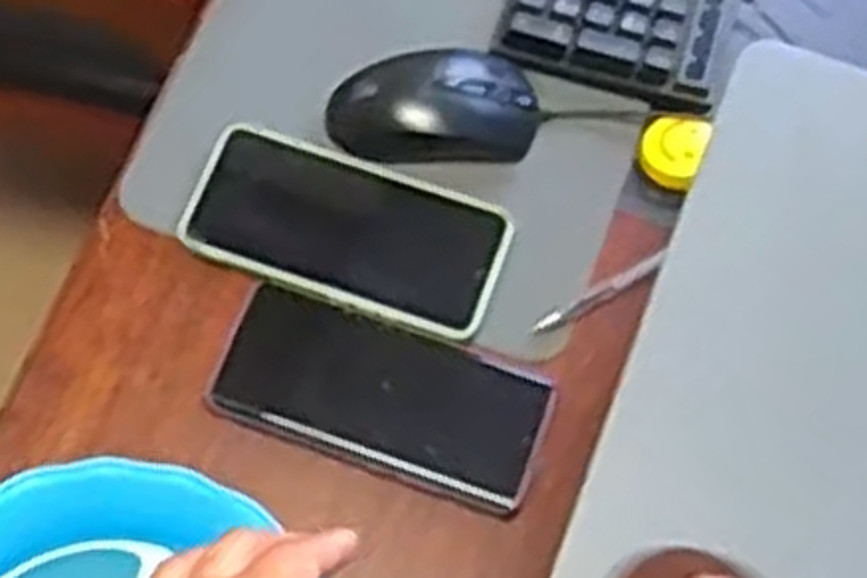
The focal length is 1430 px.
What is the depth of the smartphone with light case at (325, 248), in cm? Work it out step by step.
Opposite edges: (197, 183), (495, 287)
Physical span across the view ≈ 16.6 cm
Span in the image = √((495 − 197)² + (287 − 183)²) = 316 px
Depth = focal length × physical span ÷ span in the image = 1430 × 16.6 ÷ 316 = 75.1 cm
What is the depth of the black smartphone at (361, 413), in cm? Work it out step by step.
Opposite edges: (230, 342), (535, 453)
Physical span across the view ≈ 16.3 cm
Span in the image = √((535 − 230)² + (453 − 342)²) = 325 px
Depth = focal length × physical span ÷ span in the image = 1430 × 16.3 ÷ 325 = 71.7 cm
